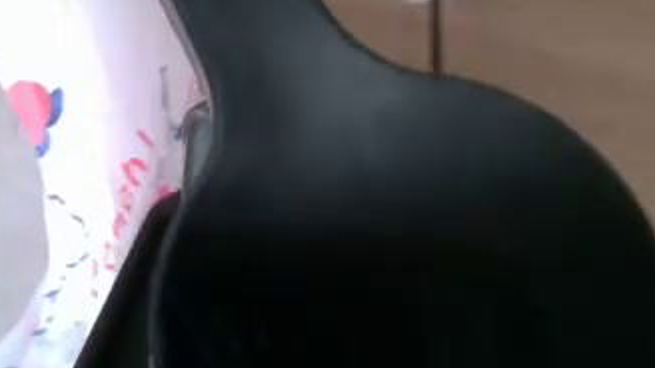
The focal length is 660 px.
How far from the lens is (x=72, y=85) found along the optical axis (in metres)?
0.228

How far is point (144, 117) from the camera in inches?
9.94

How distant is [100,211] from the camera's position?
23.7 centimetres

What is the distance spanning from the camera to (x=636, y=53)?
0.311 meters

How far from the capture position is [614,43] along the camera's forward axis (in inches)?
12.36

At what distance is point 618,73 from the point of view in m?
0.309

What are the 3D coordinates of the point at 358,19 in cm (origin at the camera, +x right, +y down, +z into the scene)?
(1.4, -8.2, 34.4)

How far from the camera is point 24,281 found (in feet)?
1.051

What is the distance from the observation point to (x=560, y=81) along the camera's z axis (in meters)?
0.312

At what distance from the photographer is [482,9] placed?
1.090 ft
